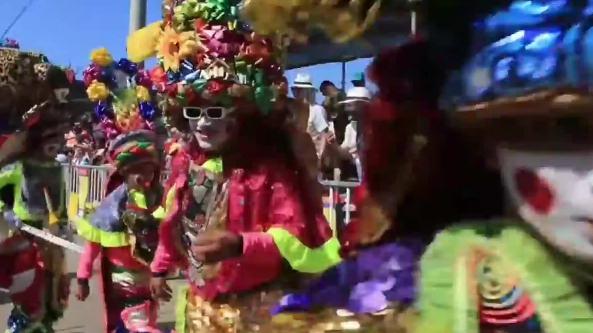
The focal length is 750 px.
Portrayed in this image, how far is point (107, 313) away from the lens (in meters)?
3.92

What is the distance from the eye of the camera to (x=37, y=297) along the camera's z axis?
4325 mm

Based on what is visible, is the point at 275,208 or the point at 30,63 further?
the point at 30,63

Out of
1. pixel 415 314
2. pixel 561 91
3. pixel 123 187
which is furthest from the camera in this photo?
pixel 123 187

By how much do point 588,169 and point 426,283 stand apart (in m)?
0.34

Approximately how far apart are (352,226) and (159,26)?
1.73m

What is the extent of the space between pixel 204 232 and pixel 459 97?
1.34 metres

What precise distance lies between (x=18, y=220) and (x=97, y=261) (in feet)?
2.22

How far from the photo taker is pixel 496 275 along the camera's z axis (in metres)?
1.22

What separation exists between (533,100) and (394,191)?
1.18 ft

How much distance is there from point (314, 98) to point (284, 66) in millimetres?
3284

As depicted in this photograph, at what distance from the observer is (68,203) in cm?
961

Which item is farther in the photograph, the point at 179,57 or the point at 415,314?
the point at 179,57

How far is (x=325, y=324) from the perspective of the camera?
4.25 ft

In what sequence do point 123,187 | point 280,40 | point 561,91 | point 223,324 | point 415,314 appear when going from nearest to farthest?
point 561,91 → point 415,314 → point 280,40 → point 223,324 → point 123,187

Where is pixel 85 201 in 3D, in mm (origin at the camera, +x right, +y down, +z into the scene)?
(-2605, 435, 9278)

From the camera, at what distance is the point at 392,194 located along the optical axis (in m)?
1.36

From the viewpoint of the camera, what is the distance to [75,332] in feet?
17.5

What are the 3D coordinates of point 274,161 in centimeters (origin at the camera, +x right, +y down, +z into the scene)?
(-8, -2, 260)

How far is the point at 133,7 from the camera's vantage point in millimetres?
7883

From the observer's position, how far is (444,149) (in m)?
1.36

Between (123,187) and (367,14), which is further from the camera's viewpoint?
(123,187)

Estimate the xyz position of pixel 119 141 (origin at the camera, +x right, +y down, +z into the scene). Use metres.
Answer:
(-0.94, -0.13, 3.98)
